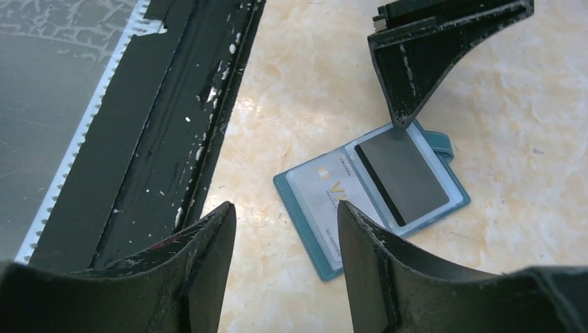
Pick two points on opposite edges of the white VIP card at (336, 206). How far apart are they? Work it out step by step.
Actual span ≈ 5.9 cm
Endpoints: (308, 222), (365, 191)
Span in the image = √((365 - 308)² + (222 - 191)²) = 65 px
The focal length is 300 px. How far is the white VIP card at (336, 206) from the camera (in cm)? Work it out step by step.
Depth = focal length × actual span / span in the image = 300 × 5.9 / 65 = 27.2 cm
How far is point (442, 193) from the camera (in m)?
0.271
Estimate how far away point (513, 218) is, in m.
0.278
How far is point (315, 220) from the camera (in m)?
0.262
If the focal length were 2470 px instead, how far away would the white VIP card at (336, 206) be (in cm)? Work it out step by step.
Depth = focal length × actual span / span in the image = 2470 × 5.9 / 65 = 224.2 cm
